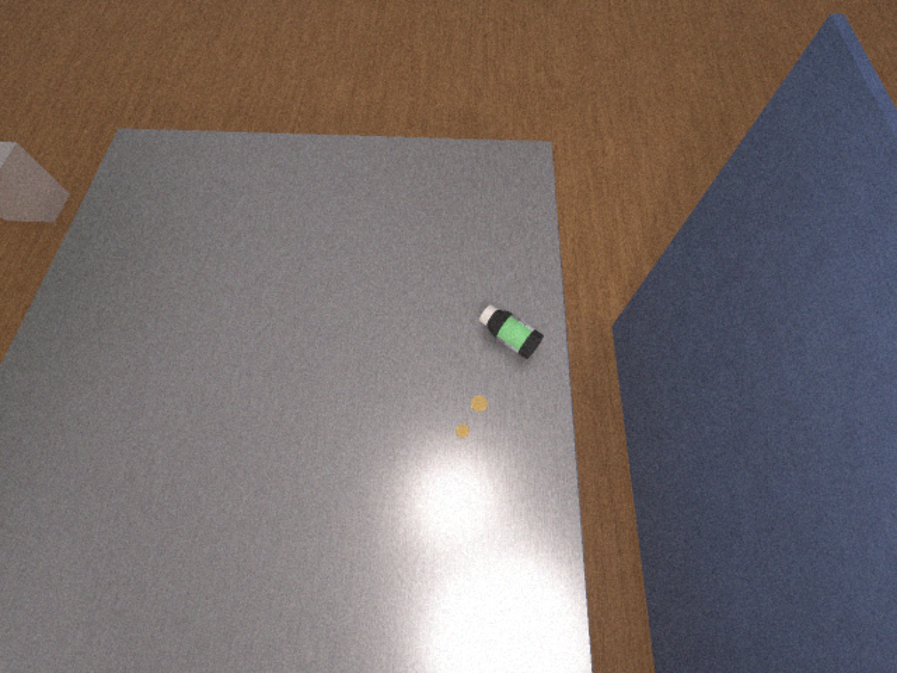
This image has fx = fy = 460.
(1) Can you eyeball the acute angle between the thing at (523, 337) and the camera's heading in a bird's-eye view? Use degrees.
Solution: About 51°
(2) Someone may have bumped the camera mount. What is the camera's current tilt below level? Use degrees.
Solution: About 64°
